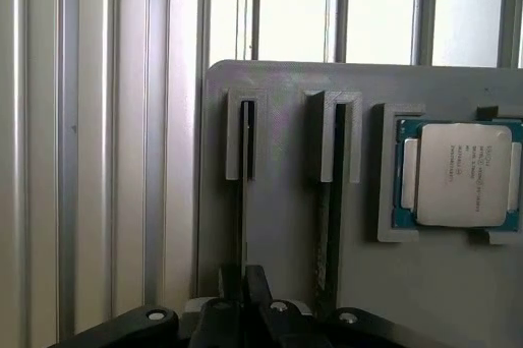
If the image were flipped left-to-right, on which side of the ram would the processor chip located at (458, 171) be, left or right?
[1] left [2] right
1

To tow the processor chip located at (458, 171) farther from the ram, which way should the robot drag it, left or right?
[1] right [2] left
1

